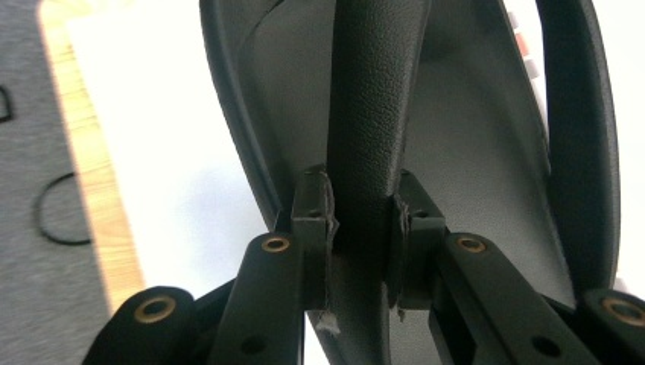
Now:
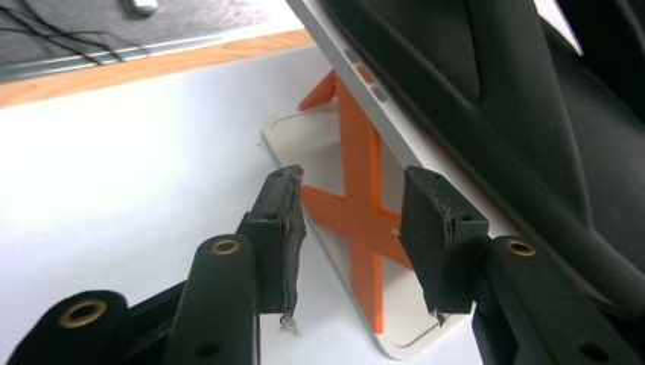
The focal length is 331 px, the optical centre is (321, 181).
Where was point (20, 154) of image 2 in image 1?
[152, 56]
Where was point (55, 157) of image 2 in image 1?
[180, 62]
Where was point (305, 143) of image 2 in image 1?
hidden
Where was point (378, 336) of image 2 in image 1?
hidden
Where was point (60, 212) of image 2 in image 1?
[187, 115]
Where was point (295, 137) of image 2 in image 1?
hidden
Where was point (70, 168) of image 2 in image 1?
[193, 74]
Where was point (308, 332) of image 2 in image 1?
hidden
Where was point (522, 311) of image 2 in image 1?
on the gripper
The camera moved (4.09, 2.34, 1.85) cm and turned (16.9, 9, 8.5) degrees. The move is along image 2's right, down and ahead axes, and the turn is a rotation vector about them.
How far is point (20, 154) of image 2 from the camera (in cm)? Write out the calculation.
In image 1: (152, 56)
Lens distortion: small
Corrected for the turn = (152, 56) rotated by (-16.9, -9, -8.5) degrees = (82, 183)
Disparity in x = 82 - 20 = 62 px
Pixels from centre = 82 - 321 = -239 px
Depth = (focal length * move right - pixels from centre * move ahead) / disparity = (331 * 4.09 - (-239) * 1.85) / 62 = (1353.79 - (-442.15)) / 62 = 1795.94 / 62 = 29.0 cm
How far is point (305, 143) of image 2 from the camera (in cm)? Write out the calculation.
In image 1: hidden, so can't triangulate
Estimated depth: about 33.7 cm
